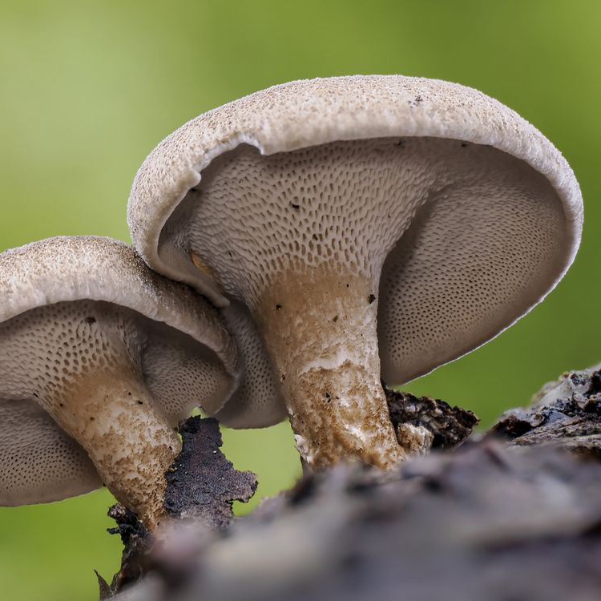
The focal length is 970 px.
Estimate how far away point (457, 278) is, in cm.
9.3
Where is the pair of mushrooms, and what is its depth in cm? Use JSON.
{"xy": [282, 273], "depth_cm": 8.1}
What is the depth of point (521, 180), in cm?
8.0
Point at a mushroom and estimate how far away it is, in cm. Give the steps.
Pixel: (358, 239)
Edges: (147, 261), (579, 216)
Apparent span = sqrt((579 - 147)^2 + (261 - 216)^2) = 434 px
True span: about 3.6 cm
Depth = focal length * true span / apparent span = 970 * 3.6 / 434 = 8.0 cm
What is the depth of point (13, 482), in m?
0.099
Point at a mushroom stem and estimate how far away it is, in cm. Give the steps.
Pixel: (330, 366)
Edges: (306, 268), (354, 457)
Apparent span = sqrt((354 - 306)^2 + (457 - 268)^2) = 195 px
True span: about 1.6 cm
Depth = focal length * true span / apparent span = 970 * 1.6 / 195 = 8.0 cm
